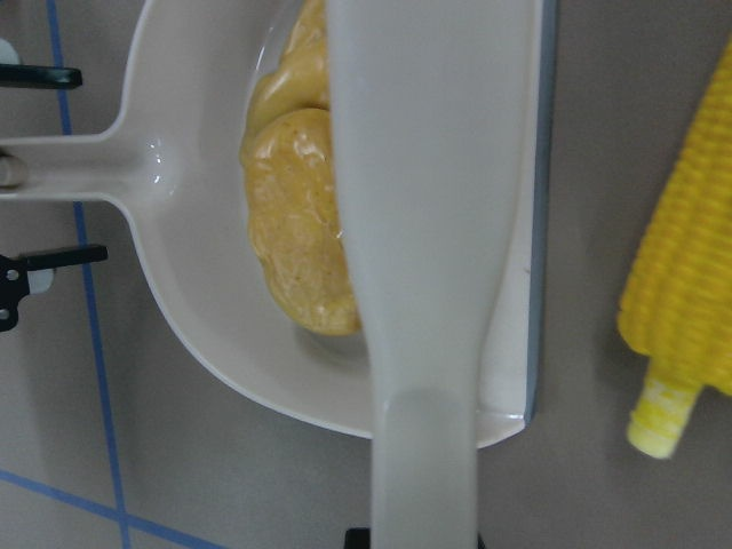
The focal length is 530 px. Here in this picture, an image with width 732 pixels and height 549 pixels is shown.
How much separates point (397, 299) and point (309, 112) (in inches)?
5.41

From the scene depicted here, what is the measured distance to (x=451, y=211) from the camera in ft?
0.319

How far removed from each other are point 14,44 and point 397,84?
41.0 cm

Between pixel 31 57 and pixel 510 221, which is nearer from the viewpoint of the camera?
pixel 510 221

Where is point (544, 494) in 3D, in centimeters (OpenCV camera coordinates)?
(7.7, 9.6, 23.0)

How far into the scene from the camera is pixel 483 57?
0.093m

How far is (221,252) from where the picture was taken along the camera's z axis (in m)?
0.273

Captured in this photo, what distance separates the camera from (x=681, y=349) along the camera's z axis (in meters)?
0.178

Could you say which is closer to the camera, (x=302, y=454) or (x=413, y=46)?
(x=413, y=46)

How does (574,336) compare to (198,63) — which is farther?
(198,63)

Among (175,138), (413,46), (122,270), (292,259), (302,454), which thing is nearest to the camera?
(413,46)

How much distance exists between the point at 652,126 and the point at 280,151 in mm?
138

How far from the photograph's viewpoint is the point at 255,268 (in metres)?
0.286

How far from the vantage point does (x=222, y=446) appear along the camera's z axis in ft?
1.089

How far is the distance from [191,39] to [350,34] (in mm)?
181

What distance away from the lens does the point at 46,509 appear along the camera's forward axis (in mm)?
462

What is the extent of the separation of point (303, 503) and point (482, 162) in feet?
0.865

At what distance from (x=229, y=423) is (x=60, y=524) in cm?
25.2

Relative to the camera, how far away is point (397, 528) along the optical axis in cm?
10.8

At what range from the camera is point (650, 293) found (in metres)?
0.185

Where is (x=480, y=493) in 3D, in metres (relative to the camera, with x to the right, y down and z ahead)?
(0.053, 0.102, 0.245)

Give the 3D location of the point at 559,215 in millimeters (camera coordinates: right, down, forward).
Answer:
(76, -23, 208)

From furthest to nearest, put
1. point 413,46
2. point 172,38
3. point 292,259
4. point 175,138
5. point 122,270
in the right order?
point 122,270
point 175,138
point 172,38
point 292,259
point 413,46
